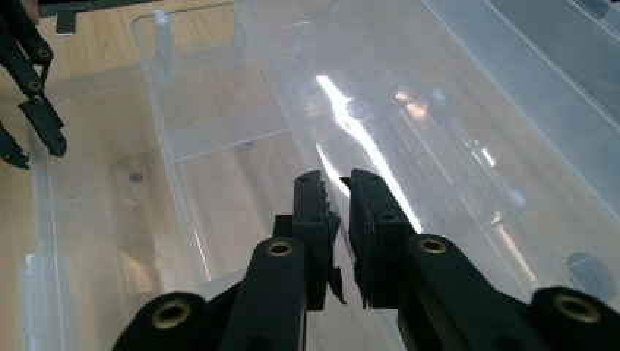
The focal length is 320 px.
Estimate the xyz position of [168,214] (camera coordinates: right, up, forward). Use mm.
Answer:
(-134, -36, 303)

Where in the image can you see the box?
(94,212)

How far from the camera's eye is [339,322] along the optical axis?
273mm

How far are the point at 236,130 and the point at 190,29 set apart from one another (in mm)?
186

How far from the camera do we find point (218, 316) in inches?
2.46

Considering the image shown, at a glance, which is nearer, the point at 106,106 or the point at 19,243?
the point at 19,243

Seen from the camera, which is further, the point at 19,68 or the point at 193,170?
the point at 193,170

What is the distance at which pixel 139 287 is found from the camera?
26.9 centimetres

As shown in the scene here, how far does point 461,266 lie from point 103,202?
33.1 cm

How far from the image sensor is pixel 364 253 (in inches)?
3.28

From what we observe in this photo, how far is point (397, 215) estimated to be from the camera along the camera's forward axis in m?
0.079

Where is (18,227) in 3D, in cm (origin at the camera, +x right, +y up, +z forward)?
(-26.2, -4.6, 28.4)

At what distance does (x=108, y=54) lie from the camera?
39.5cm

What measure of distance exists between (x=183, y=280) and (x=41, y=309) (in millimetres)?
113

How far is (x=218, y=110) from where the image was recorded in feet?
1.209

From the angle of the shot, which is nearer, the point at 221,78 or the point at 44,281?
the point at 44,281

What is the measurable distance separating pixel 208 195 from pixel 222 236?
0.046 metres

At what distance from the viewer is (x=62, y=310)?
0.587 feet
